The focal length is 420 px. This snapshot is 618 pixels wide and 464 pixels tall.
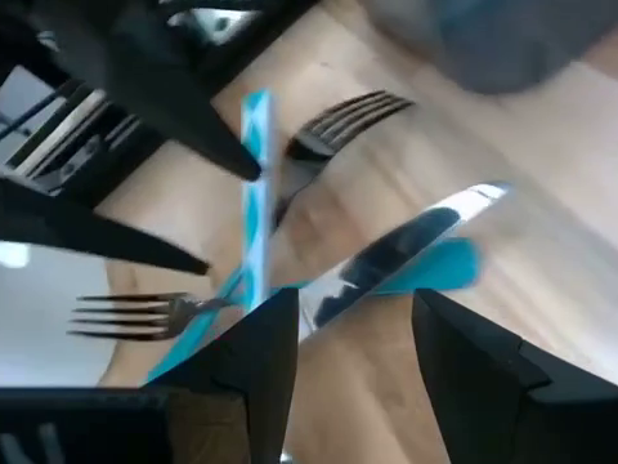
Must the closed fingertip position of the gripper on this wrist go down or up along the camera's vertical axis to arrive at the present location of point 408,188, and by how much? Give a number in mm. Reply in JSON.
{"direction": "up", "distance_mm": 36}

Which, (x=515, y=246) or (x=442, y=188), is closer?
(x=515, y=246)

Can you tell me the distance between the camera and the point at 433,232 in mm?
137

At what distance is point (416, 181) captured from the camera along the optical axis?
167 mm

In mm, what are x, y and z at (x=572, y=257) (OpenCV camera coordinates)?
(81, 8, 126)

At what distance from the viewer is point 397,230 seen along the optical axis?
0.142 m

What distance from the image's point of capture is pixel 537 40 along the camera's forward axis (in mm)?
148

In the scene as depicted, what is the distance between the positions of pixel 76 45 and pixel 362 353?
12.8 cm

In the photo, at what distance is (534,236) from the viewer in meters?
0.134

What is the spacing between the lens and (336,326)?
159mm

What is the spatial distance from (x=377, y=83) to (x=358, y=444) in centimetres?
15.7

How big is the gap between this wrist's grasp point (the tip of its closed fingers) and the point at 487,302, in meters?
0.051

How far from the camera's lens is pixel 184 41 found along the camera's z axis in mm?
262

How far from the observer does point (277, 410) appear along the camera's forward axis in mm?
78

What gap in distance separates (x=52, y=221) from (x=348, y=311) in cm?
10.1

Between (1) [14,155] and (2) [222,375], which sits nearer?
(2) [222,375]

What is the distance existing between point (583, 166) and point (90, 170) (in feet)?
0.904

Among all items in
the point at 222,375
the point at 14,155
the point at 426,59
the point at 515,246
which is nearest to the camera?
the point at 222,375

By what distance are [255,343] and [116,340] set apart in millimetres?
175

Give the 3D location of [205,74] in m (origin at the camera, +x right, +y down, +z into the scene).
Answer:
(-0.064, -0.098, 0.261)

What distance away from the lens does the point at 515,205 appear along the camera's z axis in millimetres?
142

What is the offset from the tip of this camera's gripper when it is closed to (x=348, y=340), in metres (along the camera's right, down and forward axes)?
(0.001, 0.021, 0.045)

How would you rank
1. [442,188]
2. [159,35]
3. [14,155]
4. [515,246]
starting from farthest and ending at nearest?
[14,155], [442,188], [515,246], [159,35]

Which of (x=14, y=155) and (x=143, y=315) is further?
(x=14, y=155)

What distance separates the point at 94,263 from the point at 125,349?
0.063m

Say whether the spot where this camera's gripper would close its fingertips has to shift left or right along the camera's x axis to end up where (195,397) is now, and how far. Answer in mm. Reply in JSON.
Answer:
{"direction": "left", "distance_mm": 24}

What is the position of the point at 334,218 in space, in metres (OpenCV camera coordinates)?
(0.011, -0.006, 0.181)
